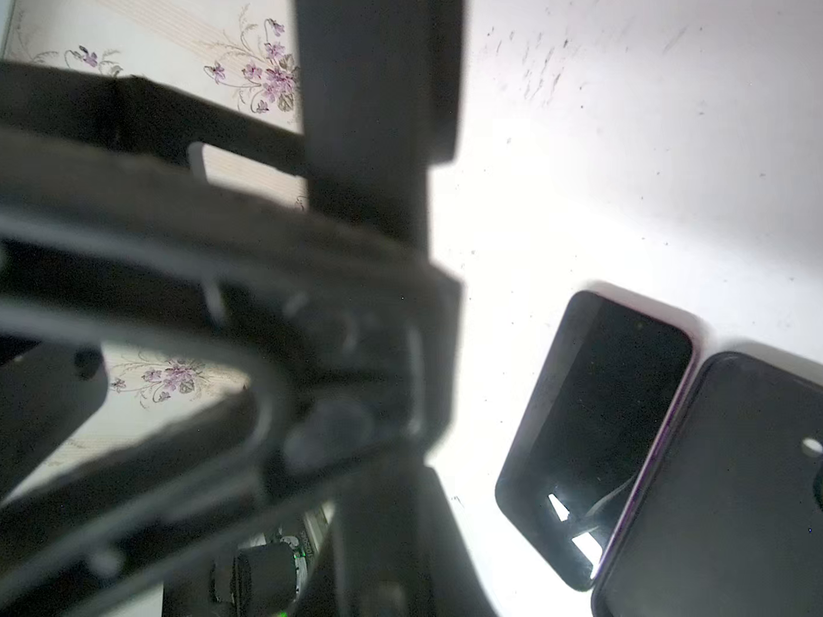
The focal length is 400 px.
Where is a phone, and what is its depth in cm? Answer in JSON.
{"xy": [616, 363], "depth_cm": 22.4}
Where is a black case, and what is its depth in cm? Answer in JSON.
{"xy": [730, 542], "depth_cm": 17.6}
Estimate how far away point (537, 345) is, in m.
0.274
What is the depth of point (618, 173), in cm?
25.7
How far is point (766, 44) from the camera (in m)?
0.210
